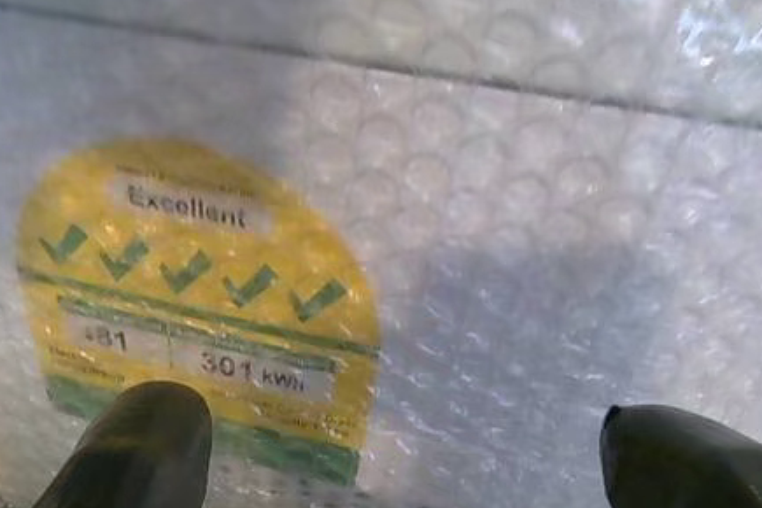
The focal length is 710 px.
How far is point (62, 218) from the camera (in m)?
0.154
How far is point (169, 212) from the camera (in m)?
0.147
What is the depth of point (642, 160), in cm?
12.4
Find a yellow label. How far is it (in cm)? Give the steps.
Position in the image: (198, 312)
Edge pixels: (16, 246), (380, 344)
Size in pixels = √((380 - 16)² + (344 - 246)²) = 377 px
Real size ≈ 8.6 cm
Distance = focal length · real size / size in pixels = 710 · 8.6 / 377 = 16.2 cm
